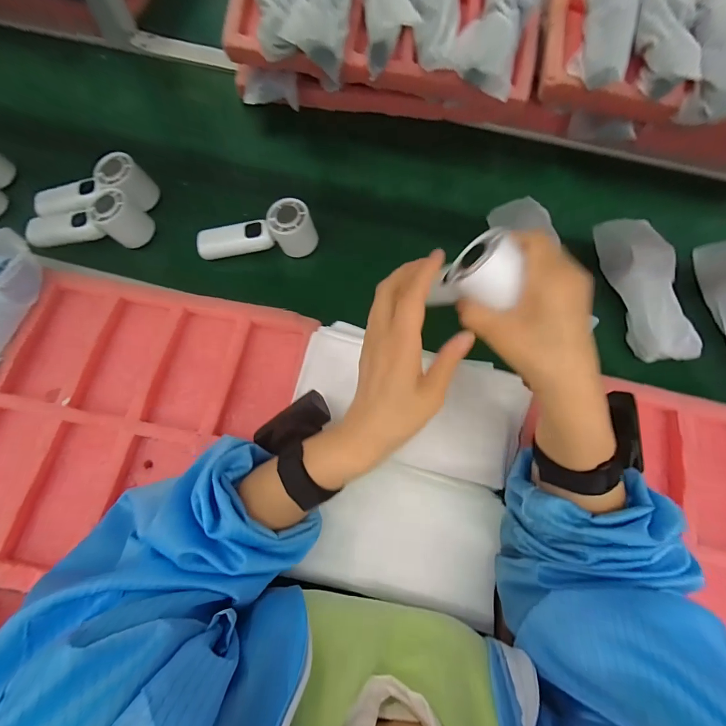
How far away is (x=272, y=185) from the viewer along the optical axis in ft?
1.98

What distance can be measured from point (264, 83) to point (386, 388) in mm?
525

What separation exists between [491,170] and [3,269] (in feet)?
2.27

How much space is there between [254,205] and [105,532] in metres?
0.51

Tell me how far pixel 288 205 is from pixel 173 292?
17.8 cm

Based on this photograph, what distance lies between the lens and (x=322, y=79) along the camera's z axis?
21.35 inches

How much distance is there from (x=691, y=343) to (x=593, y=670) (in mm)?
365

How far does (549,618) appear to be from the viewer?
10.57 inches

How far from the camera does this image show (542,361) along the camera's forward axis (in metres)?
0.25

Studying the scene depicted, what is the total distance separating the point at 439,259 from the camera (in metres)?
0.27

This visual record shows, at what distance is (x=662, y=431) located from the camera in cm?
41.7

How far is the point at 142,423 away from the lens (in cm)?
39.7

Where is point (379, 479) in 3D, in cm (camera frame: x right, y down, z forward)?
(1.8, 12.7, 38.9)

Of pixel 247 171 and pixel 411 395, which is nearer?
pixel 411 395

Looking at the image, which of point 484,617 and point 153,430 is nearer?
point 484,617

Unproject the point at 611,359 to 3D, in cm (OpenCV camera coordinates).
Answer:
(36.5, -0.5, 52.5)

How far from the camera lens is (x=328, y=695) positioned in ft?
0.68

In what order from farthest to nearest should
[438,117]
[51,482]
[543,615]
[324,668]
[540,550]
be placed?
[438,117]
[51,482]
[540,550]
[543,615]
[324,668]

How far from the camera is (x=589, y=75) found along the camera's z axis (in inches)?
17.99

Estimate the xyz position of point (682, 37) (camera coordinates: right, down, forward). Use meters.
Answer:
(0.395, -0.402, 0.442)

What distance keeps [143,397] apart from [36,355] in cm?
15.5

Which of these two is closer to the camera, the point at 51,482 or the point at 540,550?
the point at 540,550

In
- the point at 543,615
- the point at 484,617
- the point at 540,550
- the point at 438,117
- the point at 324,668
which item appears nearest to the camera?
the point at 324,668
